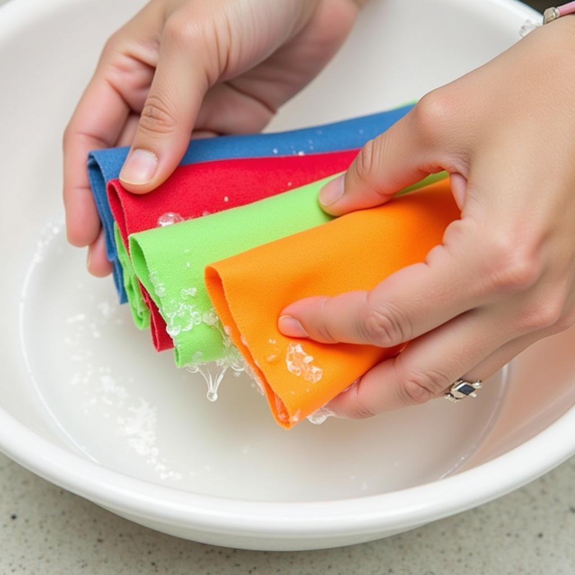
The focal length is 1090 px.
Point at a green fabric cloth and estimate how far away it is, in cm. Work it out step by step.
Pixel: (206, 246)
Edges: (158, 306), (443, 172)
Size in pixels = √((443 - 158)² + (306 - 172)²) = 315 px
Physical size ≈ 12.2 cm
Distance = focal length · physical size / size in pixels = 1090 · 12.2 / 315 = 42.2 cm
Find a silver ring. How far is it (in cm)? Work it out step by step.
Pixel: (462, 389)
Edges: (444, 397), (482, 382)
Size in pixels = √((482 - 444)² + (397 - 382)²) = 41 px
Physical size ≈ 1.6 cm
Distance = focal length · physical size / size in pixels = 1090 · 1.6 / 41 = 42.5 cm
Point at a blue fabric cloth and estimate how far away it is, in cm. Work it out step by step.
Pixel: (237, 150)
Edges: (95, 200), (412, 106)
Size in pixels = √((412 - 95)² + (200 - 106)²) = 331 px
Physical size ≈ 14.7 cm
Distance = focal length · physical size / size in pixels = 1090 · 14.7 / 331 = 48.4 cm
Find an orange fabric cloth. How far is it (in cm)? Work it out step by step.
Pixel: (317, 275)
Edges: (250, 363), (448, 182)
Size in pixels = √((448 - 250)² + (363 - 182)²) = 268 px
Physical size ≈ 10.0 cm
Distance = focal length · physical size / size in pixels = 1090 · 10.0 / 268 = 40.7 cm
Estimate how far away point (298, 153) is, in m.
0.487
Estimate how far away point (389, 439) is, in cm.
50.7
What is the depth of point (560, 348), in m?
0.477
